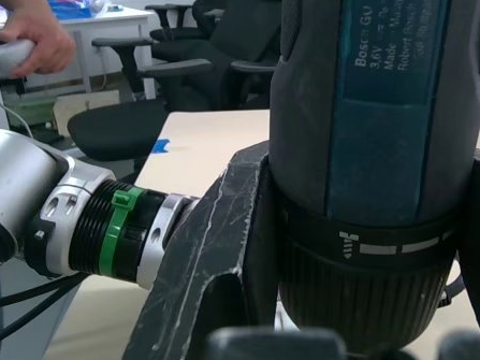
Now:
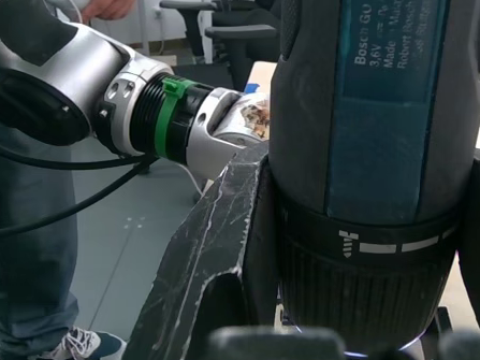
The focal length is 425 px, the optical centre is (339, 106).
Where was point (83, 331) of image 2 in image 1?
out of view
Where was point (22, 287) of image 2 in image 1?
out of view
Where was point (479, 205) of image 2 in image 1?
on the gripper
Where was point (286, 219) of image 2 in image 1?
on the gripper
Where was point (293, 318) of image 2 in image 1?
on the gripper
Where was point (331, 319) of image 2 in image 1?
on the gripper
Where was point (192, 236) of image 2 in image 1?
on the gripper
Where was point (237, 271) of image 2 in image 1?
on the gripper
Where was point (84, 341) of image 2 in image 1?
out of view
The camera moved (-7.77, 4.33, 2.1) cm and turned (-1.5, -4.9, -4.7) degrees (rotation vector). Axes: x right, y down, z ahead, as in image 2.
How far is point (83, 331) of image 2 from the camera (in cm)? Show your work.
Same point in image 1: out of view, so can't triangulate
Estimated depth ≈ 88.3 cm
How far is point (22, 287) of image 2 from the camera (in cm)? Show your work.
Same point in image 1: out of view, so can't triangulate
Estimated depth ≈ 75.9 cm
